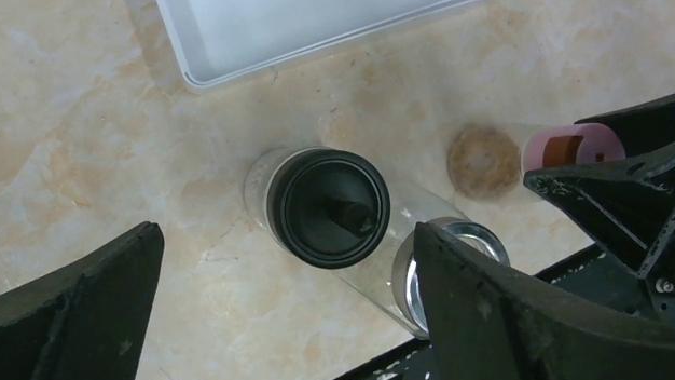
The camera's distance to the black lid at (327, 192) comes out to 0.236 m.
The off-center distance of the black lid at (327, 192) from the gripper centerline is 0.021 m right.
